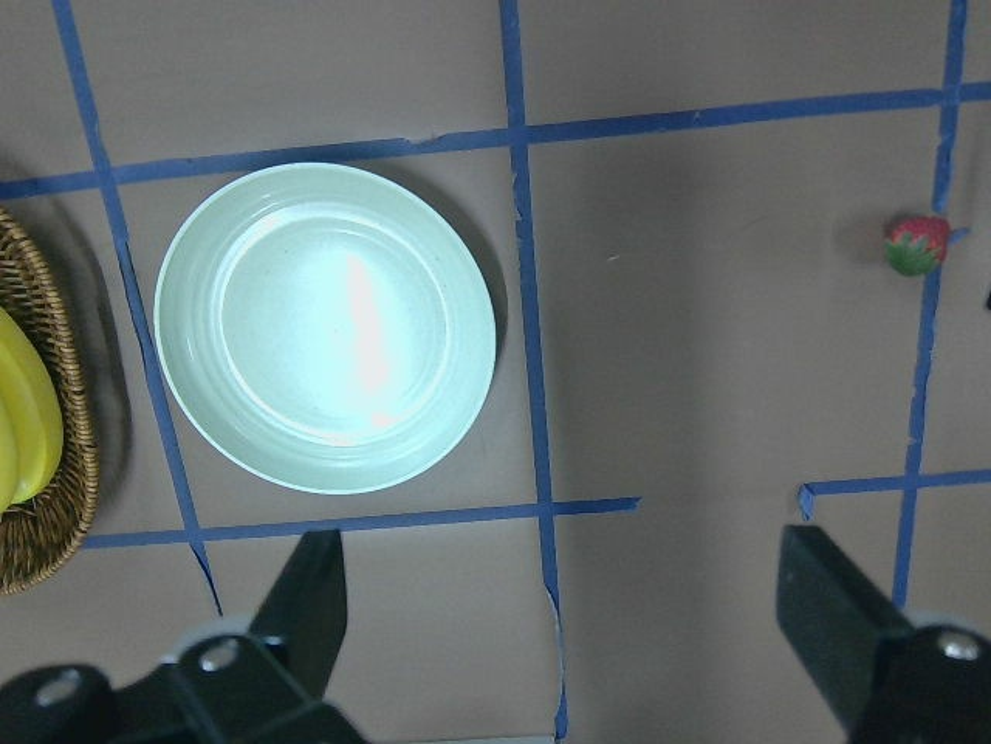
Sideways and up-down adjustment to point the claw at the plate at pixel column 325, row 324? A rough figure will do. Answer: Left: 13 centimetres, up: 1 centimetre
From the tips of the fingers, how far forward along the approach axis is the plate at pixel column 325, row 324? A rough figure will do. Answer: 28 centimetres
